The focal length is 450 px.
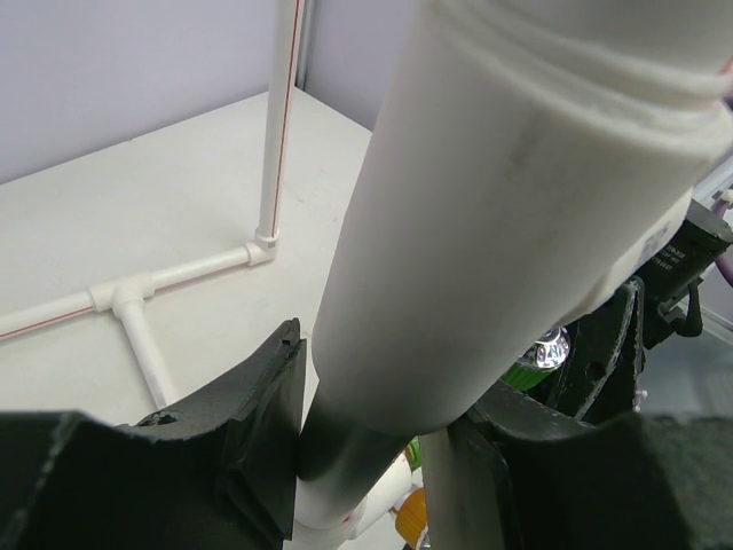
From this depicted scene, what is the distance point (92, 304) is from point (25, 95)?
0.951 ft

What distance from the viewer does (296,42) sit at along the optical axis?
37.8cm

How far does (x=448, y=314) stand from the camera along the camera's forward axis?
2.63 inches

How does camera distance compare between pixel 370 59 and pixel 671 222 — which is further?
pixel 370 59

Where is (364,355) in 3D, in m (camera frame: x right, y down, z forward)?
(-0.001, 0.014, 0.083)

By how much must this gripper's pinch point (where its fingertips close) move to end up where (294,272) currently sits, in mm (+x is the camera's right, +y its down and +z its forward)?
(-100, -31, 469)

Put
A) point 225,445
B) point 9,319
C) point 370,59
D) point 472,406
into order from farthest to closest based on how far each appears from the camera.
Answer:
point 370,59, point 9,319, point 472,406, point 225,445

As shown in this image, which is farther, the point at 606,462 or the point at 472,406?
the point at 472,406

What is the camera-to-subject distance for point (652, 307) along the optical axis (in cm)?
34.2

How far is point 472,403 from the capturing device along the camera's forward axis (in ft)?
0.28

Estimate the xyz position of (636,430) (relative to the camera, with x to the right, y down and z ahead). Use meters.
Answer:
(0.020, 0.011, 0.034)

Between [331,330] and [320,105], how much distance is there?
35.95 inches

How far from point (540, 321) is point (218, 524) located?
5.5cm

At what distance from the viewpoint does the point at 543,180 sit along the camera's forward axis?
0.164 feet

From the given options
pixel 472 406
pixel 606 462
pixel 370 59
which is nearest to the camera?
pixel 606 462

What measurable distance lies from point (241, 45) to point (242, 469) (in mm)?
869

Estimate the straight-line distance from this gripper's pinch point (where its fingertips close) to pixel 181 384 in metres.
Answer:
0.40

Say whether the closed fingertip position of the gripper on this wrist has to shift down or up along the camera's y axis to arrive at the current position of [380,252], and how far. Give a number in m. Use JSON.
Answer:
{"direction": "up", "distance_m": 0.022}

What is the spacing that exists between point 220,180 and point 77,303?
28.5 cm

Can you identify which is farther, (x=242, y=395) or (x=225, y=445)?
(x=242, y=395)

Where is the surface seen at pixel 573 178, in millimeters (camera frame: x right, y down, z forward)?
(22, -11, 49)

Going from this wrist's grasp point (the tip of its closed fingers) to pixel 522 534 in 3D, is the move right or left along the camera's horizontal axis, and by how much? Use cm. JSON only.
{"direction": "right", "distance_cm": 2.1}

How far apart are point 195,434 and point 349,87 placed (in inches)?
37.65

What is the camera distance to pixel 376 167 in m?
0.07

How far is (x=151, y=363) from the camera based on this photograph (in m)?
0.48

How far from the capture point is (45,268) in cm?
52.5

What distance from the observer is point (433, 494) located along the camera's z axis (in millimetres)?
104
